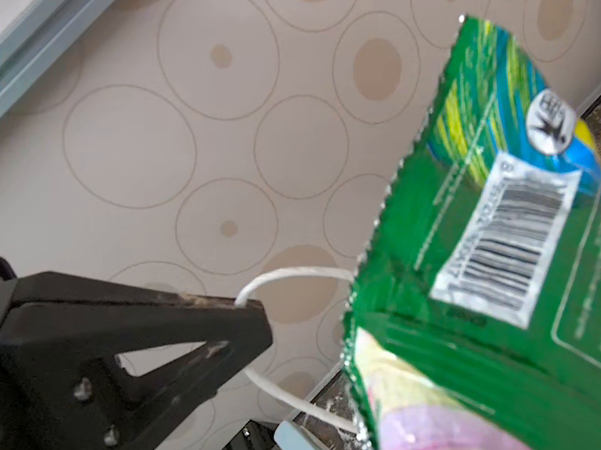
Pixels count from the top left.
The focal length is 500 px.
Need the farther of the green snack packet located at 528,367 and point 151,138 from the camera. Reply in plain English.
The more distant is point 151,138.

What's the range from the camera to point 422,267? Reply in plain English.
0.091 m from the camera.

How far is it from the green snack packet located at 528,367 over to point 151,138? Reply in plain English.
0.484 m or so.

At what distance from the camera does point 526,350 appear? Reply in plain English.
That's 0.077 m.

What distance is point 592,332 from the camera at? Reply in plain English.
Maybe 0.079 m.

